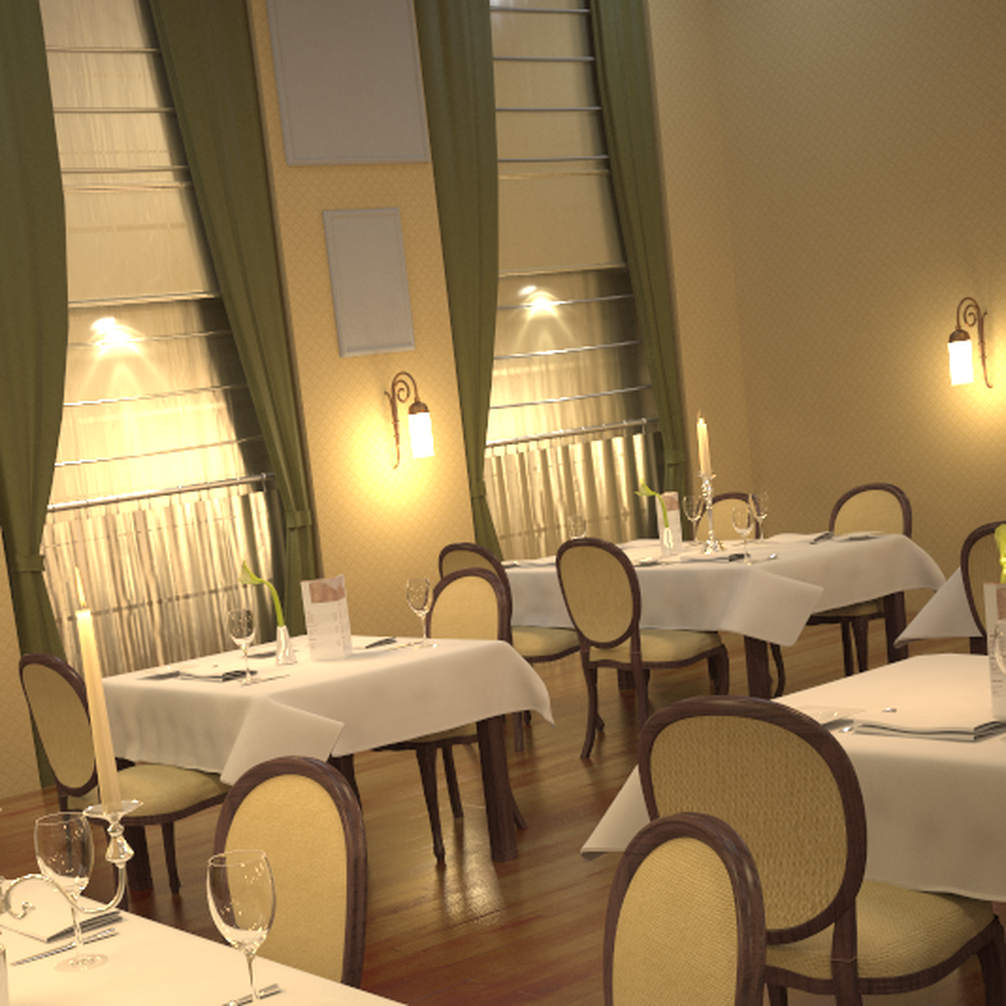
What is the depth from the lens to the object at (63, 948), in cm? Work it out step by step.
Edges: (10, 963), (116, 929)
Actual size parallel to the image plane ≈ 17.6 cm
Size in the image = sqrt((116 - 10)^2 + (963 - 929)^2) = 111 px
Focal length ≈ 1670 px
Depth = focal length * actual size / size in the image = 1670 * 17.6 / 111 = 264.8 cm
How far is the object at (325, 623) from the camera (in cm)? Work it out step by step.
Edges: (321, 578), (333, 660)
Actual size parallel to the image plane ≈ 28.1 cm
Size in the image = sqrt((333 - 321)^2 + (660 - 578)^2) = 83 px
Depth = focal length * actual size / size in the image = 1670 * 28.1 / 83 = 565.4 cm
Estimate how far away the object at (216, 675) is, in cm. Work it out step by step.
Edges: (177, 675), (256, 674)
Actual size parallel to the image plane ≈ 26.3 cm
Size in the image = sqrt((256 - 177)^2 + (675 - 674)^2) = 79 px
Depth = focal length * actual size / size in the image = 1670 * 26.3 / 79 = 556.0 cm
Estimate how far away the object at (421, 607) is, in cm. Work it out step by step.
Edges: (424, 577), (425, 646)
Actual size parallel to the image plane ≈ 23.2 cm
Size in the image = sqrt((425 - 424)^2 + (646 - 577)^2) = 69 px
Depth = focal length * actual size / size in the image = 1670 * 23.2 / 69 = 561.5 cm
